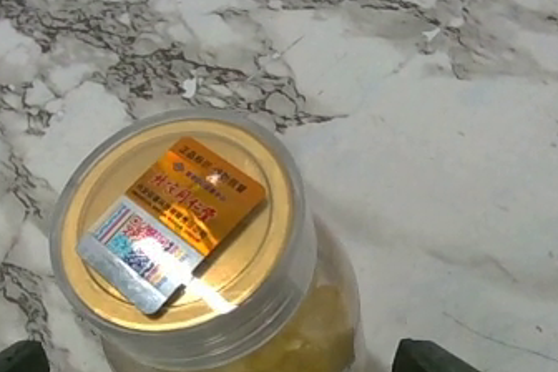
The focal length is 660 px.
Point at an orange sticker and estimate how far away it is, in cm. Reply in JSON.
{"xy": [190, 190], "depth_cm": 9.8}
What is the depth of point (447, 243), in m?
0.19
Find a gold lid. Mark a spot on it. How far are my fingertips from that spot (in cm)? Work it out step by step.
Where the fingertips would meet: at (220, 352), depth ≈ 14.9 cm
Gold lid: at (244, 259), depth ≈ 9.2 cm
Ahead = object depth - fingertip depth = 9.2 - 14.9 = -5.7 cm
Right of the fingertips ≈ 0.6 cm
Down from the fingertips ≈ -2.0 cm
Total distance = √(ahead² + right² + down²) = √((-5.7)² + 0.6² + (-2.0)²) = 6.1 cm
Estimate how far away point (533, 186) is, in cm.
19.1
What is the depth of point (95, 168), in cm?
10.4
